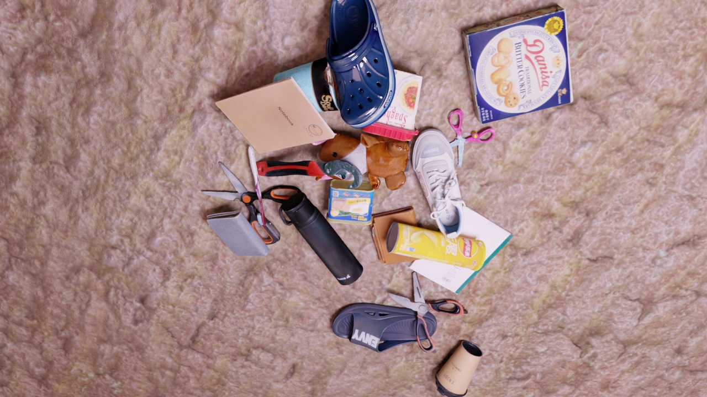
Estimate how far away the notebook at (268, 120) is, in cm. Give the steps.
Opposite edges: (215, 103), (334, 135)
True span parallel to the image plane ≈ 24.0 cm
Span in pixels = √((334 - 215)² + (135 - 103)²) = 123 px
Focal length ≈ 510 px
Depth = focal length × true span / span in pixels = 510 × 24.0 / 123 = 99.5 cm
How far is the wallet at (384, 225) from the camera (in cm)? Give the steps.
Opposite edges: (394, 209), (394, 263)
True span parallel to the image plane ≈ 12.5 cm
Span in pixels = 263 - 209 = 54 px
Depth = focal length × true span / span in pixels = 510 × 12.5 / 54 = 118.1 cm
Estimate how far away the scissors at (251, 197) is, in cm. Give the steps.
Opposite edges: (219, 161), (277, 241)
True span parallel to the image plane ≈ 22.2 cm
Span in pixels = √((277 - 219)² + (241 - 161)²) = 99 px
Depth = focal length × true span / span in pixels = 510 × 22.2 / 99 = 114.4 cm
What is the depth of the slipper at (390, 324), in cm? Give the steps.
Opposite edges: (333, 322), (432, 334)
True span parallel to the image plane ≈ 25.2 cm
Span in pixels = √((432 - 333)² + (334 - 322)²) = 100 px
Depth = focal length × true span / span in pixels = 510 × 25.2 / 100 = 128.5 cm
